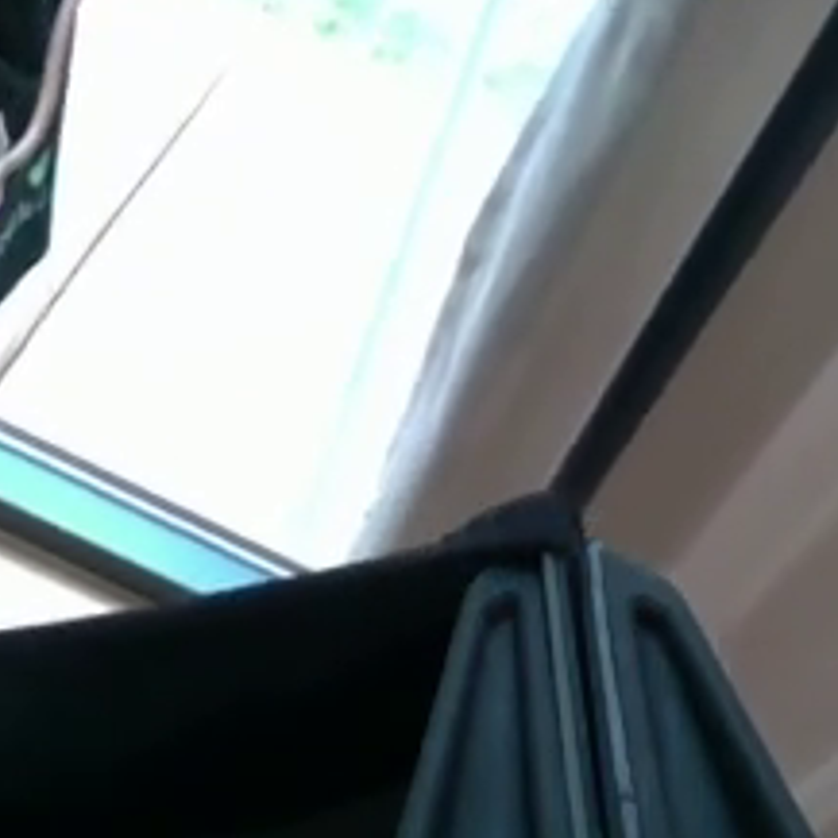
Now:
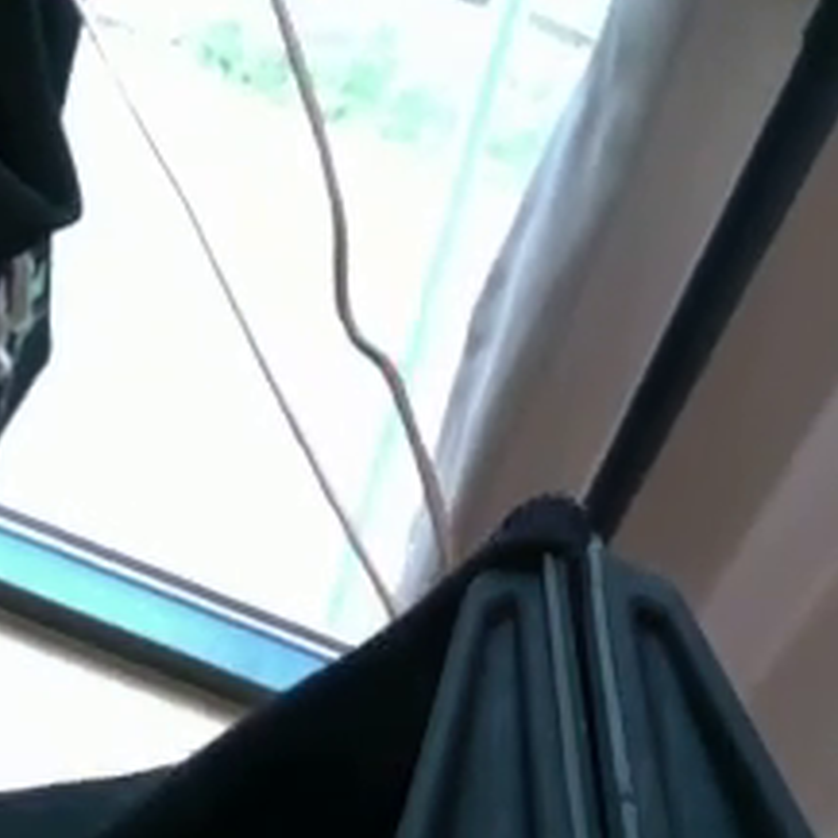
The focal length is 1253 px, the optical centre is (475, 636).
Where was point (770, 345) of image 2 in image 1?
[783, 281]
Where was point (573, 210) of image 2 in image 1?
[592, 122]
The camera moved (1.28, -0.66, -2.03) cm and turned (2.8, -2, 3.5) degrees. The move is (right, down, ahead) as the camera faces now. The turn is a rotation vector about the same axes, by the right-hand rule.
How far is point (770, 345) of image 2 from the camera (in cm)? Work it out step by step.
Match in image 1: (783, 281)
Lens distortion: small
With the camera's turn undone = (783, 281) rotated by (-2.8, 2, -3.5) degrees = (805, 324)
Disparity in x = 805 - 770 = 35 px
Pixels from centre = 805 - 475 = 330 px
Depth = (focal length × move right - pixels from centre × move ahead) / disparity = (1253 × 1.28 - 330 × (-2.03)) / 35 = (1603.84 - (-669.9)) / 35 = 2273.74 / 35 = 65.0 cm
